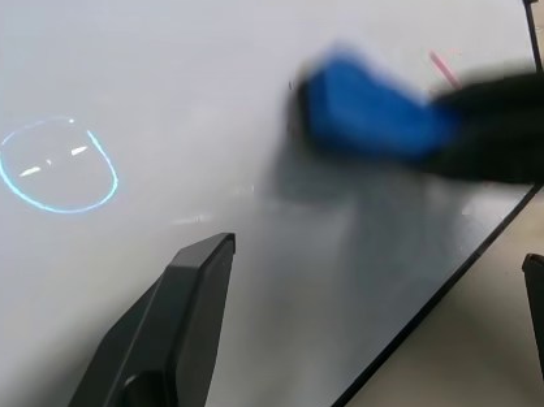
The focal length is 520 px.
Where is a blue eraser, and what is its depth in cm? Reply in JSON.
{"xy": [361, 117], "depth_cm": 17.2}
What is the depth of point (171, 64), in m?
0.14
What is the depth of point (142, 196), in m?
0.13
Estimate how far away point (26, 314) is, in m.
0.12
